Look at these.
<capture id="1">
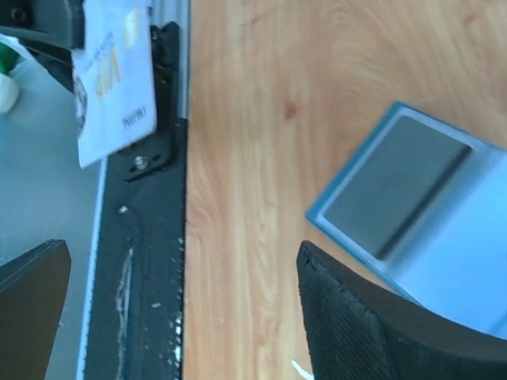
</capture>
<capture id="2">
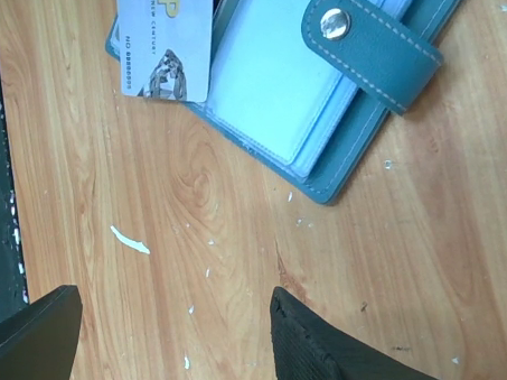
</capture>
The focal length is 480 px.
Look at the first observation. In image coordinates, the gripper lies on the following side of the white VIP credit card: right.
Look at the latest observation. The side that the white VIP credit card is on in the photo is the left.
